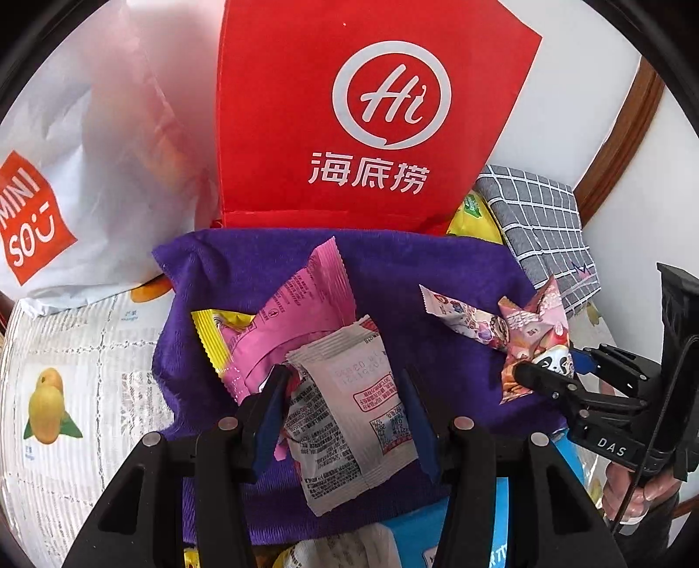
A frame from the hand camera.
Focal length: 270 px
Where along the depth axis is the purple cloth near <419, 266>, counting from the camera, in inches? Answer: The depth of the purple cloth near <419, 266> is 9.9 in.
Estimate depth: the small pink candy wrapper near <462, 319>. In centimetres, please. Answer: The distance from the camera to the small pink candy wrapper near <462, 319> is 19.8 cm.
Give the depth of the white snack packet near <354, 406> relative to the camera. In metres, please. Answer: The white snack packet near <354, 406> sits 0.104 m from the camera.
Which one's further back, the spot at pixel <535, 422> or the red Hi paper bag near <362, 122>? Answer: Of the spot at pixel <535, 422> and the red Hi paper bag near <362, 122>, the one sitting further away is the spot at pixel <535, 422>.
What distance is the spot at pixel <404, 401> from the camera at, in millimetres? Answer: The camera is separated from the spot at pixel <404, 401> by 103 mm.
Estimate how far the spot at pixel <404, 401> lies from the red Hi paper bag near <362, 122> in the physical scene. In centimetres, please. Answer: Straight-line distance, the red Hi paper bag near <362, 122> to the spot at pixel <404, 401>: 16.7 cm.
